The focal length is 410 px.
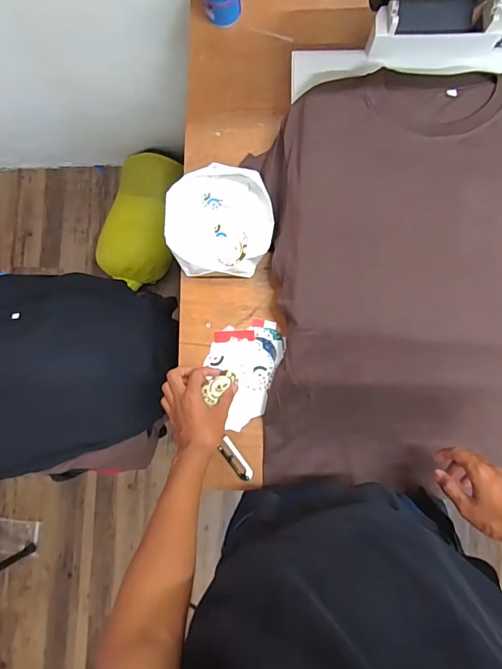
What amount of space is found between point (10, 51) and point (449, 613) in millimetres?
2262

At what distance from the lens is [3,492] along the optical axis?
1.50 meters

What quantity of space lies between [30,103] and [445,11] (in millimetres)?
1815

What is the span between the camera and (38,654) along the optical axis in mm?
1470

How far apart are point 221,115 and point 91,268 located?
0.99 metres

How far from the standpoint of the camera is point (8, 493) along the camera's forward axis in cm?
149.7

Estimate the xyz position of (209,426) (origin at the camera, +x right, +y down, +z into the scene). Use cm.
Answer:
(-6.2, 13.8, 60.9)

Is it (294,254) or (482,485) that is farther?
(294,254)

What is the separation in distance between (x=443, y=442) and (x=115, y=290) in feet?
2.31

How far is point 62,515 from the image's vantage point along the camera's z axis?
1485 mm

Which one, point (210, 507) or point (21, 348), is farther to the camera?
point (210, 507)

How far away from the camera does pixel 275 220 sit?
0.67 m

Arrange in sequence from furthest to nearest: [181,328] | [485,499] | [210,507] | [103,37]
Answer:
[103,37]
[210,507]
[181,328]
[485,499]

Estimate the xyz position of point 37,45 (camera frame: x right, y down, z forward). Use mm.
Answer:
(-900, -1220, 1711)

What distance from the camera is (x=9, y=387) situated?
83.2 cm

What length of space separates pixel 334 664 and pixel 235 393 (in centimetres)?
44.8

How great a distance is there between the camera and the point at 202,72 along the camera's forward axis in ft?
2.38

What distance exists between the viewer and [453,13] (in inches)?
24.45

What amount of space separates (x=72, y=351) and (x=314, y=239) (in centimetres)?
54.7

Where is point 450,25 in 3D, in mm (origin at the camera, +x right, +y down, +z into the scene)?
(310, -481, 632)

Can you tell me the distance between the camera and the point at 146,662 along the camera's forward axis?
0.33m

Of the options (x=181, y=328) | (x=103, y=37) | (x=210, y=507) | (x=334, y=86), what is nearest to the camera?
(x=334, y=86)
